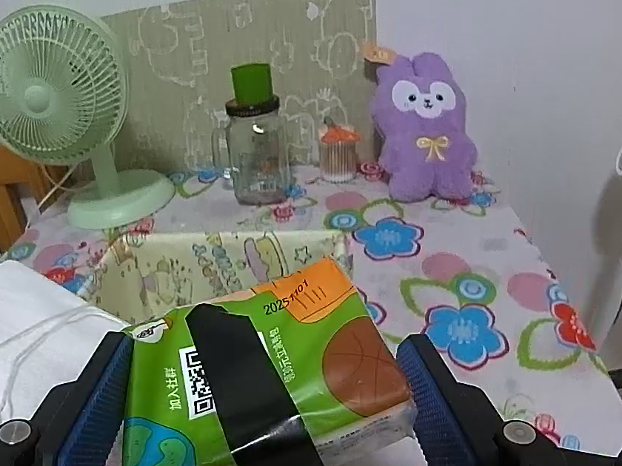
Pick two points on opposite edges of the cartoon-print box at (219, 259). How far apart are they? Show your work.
True size ≈ 20.5 cm
Edge pixels: (88, 287), (343, 233)
Size in the image = √((343 - 88)² + (287 - 233)²) = 261 px
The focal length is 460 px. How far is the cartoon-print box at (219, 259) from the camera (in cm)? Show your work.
Depth = focal length · true size / size in the image = 460 · 20.5 / 261 = 36.1 cm
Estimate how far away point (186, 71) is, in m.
0.69
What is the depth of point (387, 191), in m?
0.63
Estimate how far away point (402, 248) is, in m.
0.50
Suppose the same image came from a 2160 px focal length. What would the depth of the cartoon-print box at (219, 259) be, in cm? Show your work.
Depth = focal length · true size / size in the image = 2160 · 20.5 / 261 = 169.7 cm
